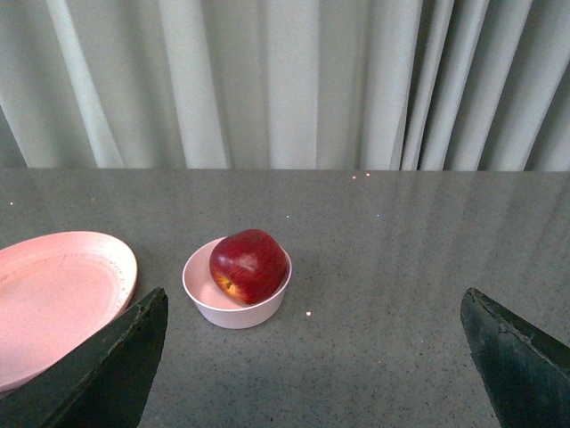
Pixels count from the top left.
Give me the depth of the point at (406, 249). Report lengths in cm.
50.3
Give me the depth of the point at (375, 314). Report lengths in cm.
40.3
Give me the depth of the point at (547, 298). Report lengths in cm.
42.3
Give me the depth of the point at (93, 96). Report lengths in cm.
64.8
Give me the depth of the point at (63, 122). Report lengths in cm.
72.6
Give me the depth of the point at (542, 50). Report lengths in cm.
57.5
